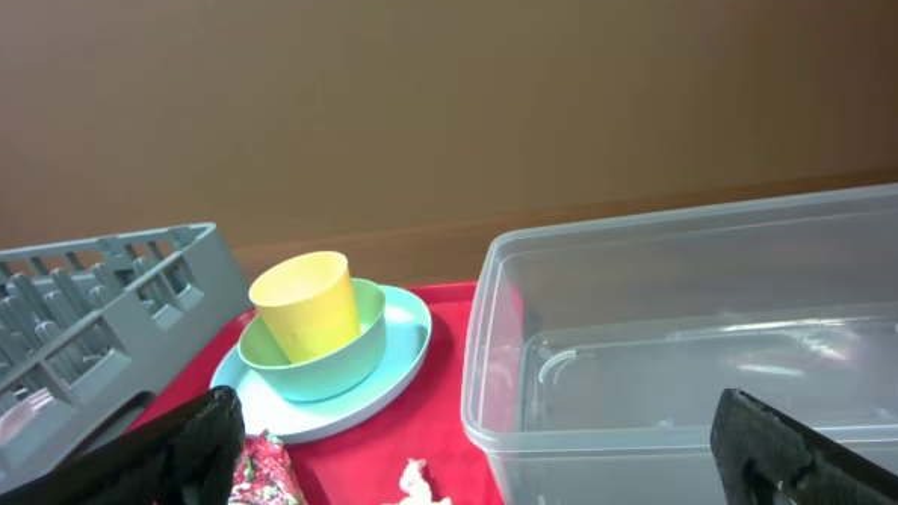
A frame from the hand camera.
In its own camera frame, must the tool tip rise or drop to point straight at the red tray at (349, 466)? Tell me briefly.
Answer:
That's a move down.
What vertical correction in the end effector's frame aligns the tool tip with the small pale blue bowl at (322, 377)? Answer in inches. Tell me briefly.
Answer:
The gripper should go 6.7 inches down.
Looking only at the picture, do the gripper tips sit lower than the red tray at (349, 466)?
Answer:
No.
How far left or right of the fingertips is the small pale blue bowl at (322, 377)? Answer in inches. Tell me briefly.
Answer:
Just about 4.4 inches to the left.
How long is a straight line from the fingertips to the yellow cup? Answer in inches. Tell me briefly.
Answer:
About 11.3 inches straight-line.
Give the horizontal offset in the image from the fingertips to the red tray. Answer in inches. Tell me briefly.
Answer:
3.3 inches to the left, more or less.
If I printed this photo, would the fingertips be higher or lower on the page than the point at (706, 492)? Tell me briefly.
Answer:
In the photo, the fingertips appear higher than the point at (706, 492).
